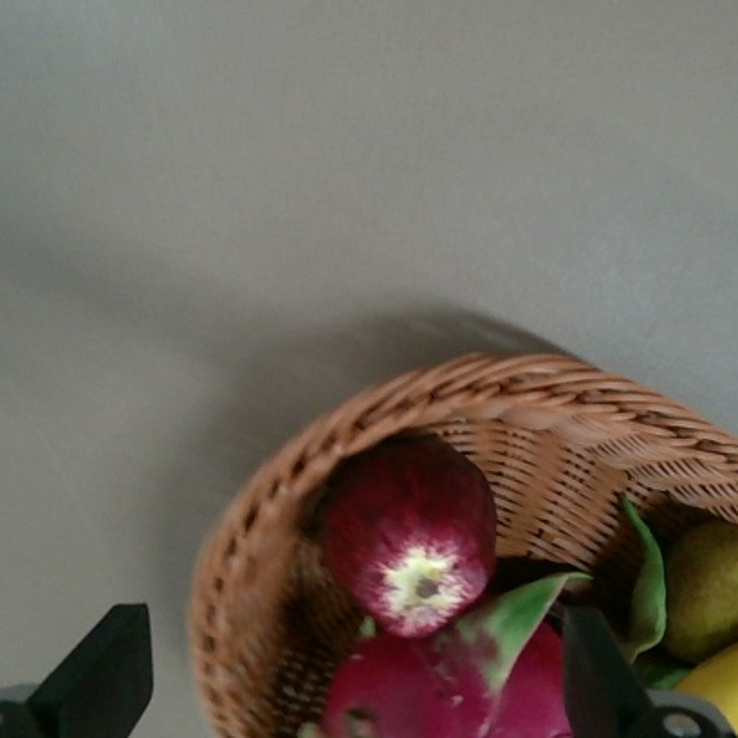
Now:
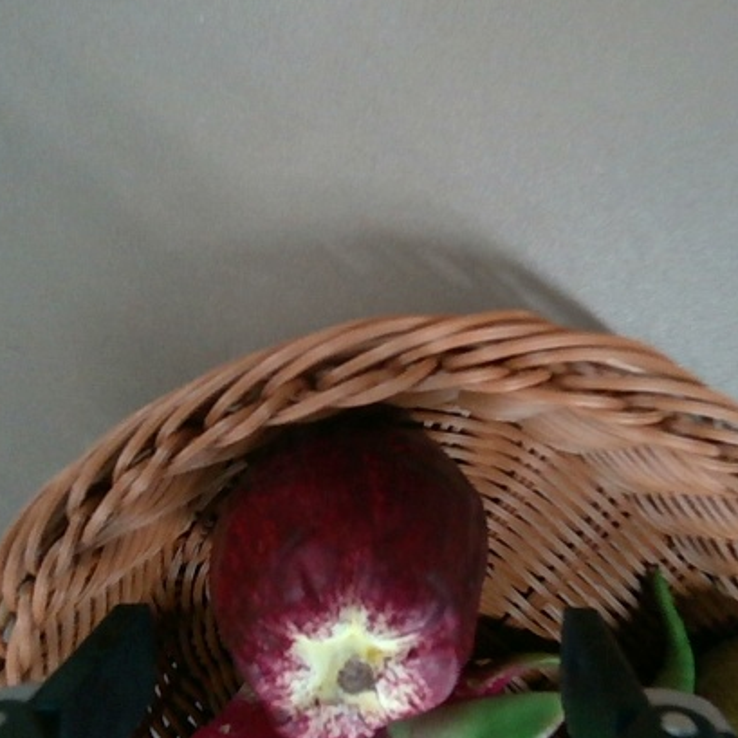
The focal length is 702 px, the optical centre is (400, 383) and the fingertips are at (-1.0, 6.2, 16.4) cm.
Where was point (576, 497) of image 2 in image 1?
[554, 459]
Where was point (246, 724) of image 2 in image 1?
[368, 648]
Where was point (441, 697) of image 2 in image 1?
[479, 589]
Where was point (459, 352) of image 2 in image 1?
[442, 386]
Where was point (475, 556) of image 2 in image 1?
[484, 507]
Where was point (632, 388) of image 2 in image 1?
[556, 383]
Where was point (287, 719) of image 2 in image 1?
[392, 621]
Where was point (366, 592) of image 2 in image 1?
[420, 536]
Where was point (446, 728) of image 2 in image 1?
[491, 614]
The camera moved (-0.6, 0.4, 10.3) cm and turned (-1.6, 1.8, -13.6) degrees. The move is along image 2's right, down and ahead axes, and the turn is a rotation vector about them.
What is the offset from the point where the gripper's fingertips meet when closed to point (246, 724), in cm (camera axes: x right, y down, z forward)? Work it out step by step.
Match in image 1: (368, 648)
Lens distortion: small
Corrected for the turn = (368, 648) rotated by (1.6, -1.8, 13.6) degrees = (288, 609)
Shift in y = 609 - 724 = -115 px
Pixels from centre = 609 - 383 = 226 px
Depth = (focal length · move down - pixels from centre · move ahead) / shift = (702 · 0.4 - 226 · 10.3) / (-115) = (280.8 - 2327.8) / (-115) = -2047 / (-115) = 17.8 cm
Right of the camera = (x - centre x) · depth / focal length = (246 - 400) · 17.8 / 702 = -3.9 cm
Down from the camera = (y - centre y) · depth / focal length = (724 - 383) · 17.8 / 702 = 8.6 cm
Offset = (right, down, depth) - fingertips = (-3.9, 8.6, 17.8) - (-1.0, 6.2, 16.4) = (-2.9, 2.4, 1.4) cm
Between the fingers? no
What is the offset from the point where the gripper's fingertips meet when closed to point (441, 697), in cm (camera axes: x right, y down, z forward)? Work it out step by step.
Match in image 1: (479, 589)
Lens distortion: small
Corrected for the turn = (479, 589) rotated by (1.6, -1.8, 13.6) degrees = (409, 578)
Shift in y = 578 - 697 = -119 px
Pixels from centre = 578 - 383 = 195 px
Depth = (focal length · move down - pixels from centre · move ahead) / shift = (702 · 0.4 - 195 · 10.3) / (-119) = (280.8 - 2008.5) / (-119) = -1727.7 / (-119) = 14.5 cm
Right of the camera = (x - centre x) · depth / focal length = (441 - 400) · 14.5 / 702 = 0.8 cm
Down from the camera = (y - centre y) · depth / focal length = (697 - 383) · 14.5 / 702 = 6.5 cm
Offset = (right, down, depth) - fingertips = (0.8, 6.5, 14.5) - (-1.0, 6.2, 16.4) = (1.8, 0.3, -1.9) cm
Between the fingers? yes
